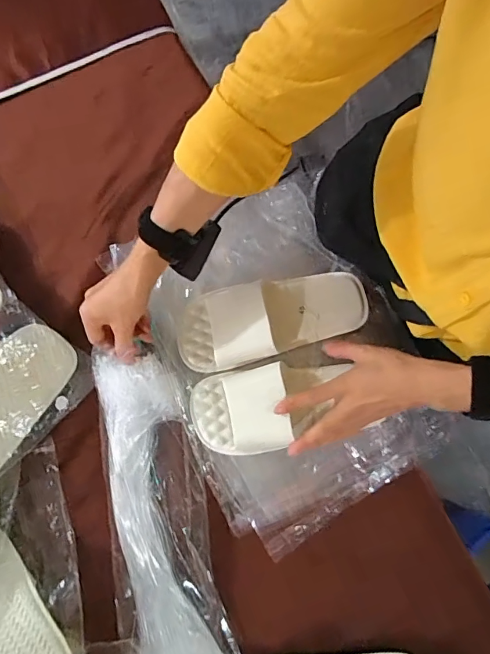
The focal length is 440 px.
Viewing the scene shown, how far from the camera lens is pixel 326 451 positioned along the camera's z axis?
54.6 centimetres

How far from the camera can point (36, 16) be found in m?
0.647

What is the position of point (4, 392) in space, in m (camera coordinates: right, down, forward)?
(-0.276, 0.076, 0.511)

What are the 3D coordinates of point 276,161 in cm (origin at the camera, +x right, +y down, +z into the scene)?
(2.8, -14.8, 39.8)

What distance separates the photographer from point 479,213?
308mm

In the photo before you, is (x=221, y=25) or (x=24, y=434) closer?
(x=24, y=434)

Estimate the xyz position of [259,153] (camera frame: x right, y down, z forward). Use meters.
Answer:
(0.012, -0.148, 0.381)

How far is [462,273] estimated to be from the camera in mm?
351

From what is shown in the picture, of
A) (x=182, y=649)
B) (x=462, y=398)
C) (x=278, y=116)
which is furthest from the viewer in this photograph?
(x=182, y=649)

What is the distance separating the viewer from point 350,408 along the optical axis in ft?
1.619

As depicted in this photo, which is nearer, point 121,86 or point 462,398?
point 462,398

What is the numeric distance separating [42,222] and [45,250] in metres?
0.040

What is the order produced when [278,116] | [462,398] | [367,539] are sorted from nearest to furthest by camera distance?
1. [278,116]
2. [462,398]
3. [367,539]

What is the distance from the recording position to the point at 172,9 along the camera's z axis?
152.9 centimetres

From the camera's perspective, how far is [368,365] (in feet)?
1.602

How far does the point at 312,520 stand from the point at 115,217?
46.3 cm

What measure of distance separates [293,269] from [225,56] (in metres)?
1.242

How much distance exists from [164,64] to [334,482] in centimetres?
60.2

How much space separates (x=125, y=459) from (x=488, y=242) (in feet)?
1.440

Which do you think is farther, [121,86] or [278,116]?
[121,86]

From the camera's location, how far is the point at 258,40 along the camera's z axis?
1.058ft

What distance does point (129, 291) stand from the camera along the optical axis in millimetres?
449

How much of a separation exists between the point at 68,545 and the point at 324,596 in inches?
12.68
